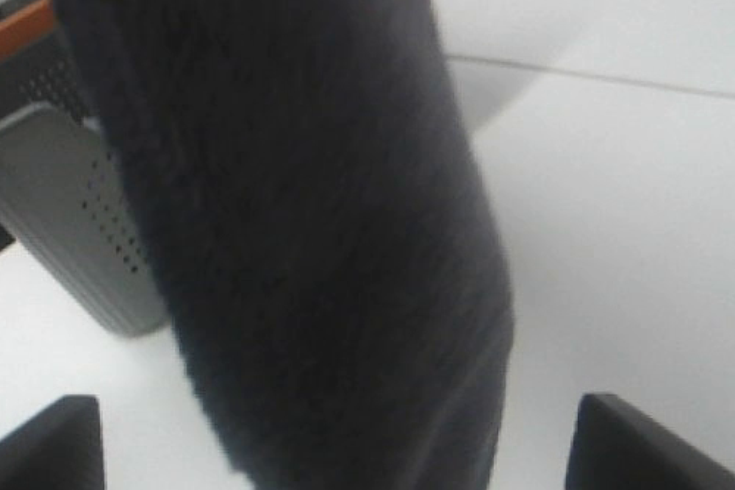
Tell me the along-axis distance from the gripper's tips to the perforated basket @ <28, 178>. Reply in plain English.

Approx. 328 mm.

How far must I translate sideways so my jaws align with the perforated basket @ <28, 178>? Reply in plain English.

From here, 175 mm left.

